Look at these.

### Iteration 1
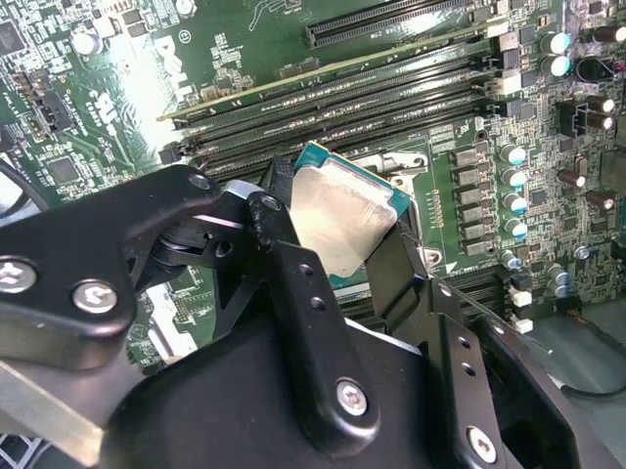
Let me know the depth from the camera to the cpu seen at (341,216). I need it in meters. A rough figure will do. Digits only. 0.14
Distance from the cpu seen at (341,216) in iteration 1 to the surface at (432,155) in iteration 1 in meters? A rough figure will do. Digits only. 0.07

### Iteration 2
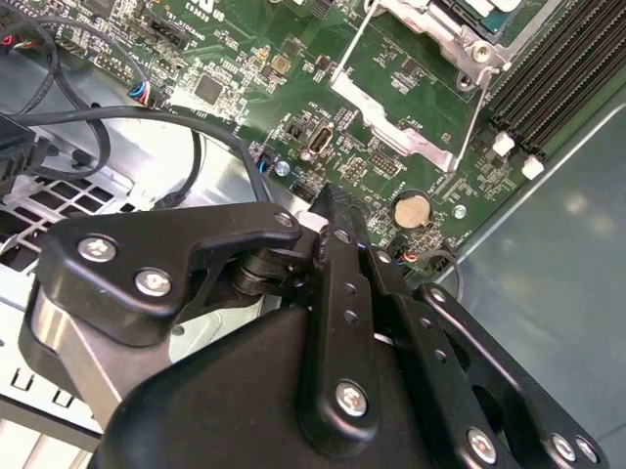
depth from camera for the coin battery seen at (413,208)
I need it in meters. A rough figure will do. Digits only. 0.21

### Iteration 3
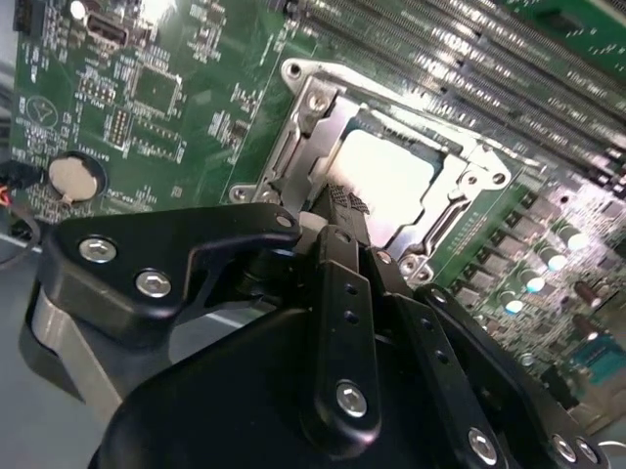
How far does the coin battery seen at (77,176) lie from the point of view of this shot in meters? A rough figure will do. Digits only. 0.16

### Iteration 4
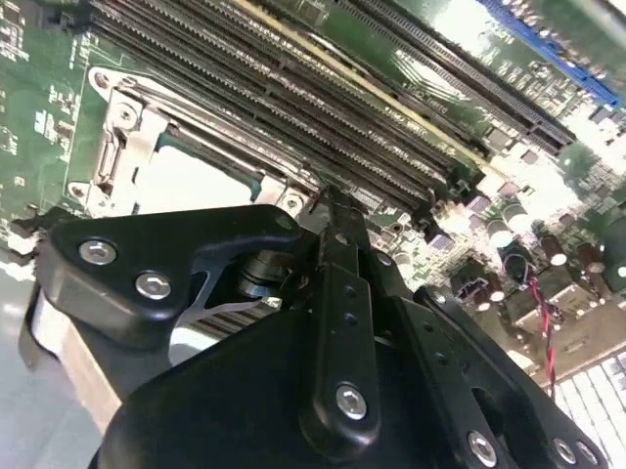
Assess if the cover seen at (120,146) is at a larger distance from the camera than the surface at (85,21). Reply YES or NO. YES.
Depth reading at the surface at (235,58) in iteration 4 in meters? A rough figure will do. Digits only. 0.13
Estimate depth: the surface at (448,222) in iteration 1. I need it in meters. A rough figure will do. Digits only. 0.21
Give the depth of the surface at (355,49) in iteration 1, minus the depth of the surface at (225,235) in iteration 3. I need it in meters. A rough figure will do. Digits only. 0.08
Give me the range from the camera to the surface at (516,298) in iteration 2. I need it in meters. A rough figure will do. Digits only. 0.18
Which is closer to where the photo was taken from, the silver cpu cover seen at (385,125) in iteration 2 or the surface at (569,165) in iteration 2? silver cpu cover seen at (385,125) in iteration 2
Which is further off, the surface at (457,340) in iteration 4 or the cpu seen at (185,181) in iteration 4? cpu seen at (185,181) in iteration 4
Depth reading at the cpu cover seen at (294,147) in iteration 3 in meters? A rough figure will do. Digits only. 0.15
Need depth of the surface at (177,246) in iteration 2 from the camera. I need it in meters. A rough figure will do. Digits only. 0.08
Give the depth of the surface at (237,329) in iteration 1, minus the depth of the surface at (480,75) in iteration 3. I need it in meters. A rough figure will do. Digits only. -0.07
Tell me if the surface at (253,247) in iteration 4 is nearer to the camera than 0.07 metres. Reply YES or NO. NO.
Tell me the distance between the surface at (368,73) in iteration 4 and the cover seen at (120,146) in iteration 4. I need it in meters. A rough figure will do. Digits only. 0.10
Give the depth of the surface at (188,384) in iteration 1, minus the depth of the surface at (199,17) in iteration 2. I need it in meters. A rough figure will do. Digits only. -0.12
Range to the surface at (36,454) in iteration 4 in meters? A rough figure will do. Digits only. 0.15
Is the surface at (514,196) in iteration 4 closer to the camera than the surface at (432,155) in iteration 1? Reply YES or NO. YES.
